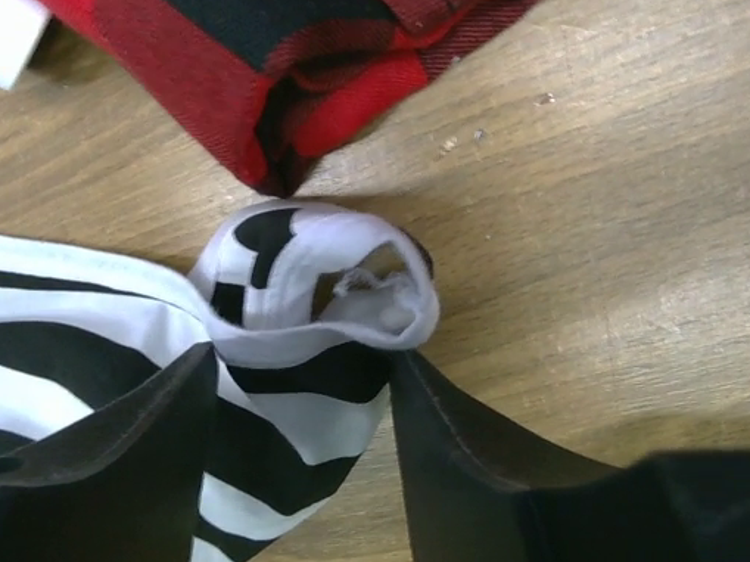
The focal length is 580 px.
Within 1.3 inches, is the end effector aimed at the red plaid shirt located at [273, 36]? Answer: Nope.
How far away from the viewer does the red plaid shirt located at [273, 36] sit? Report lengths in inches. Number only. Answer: 4
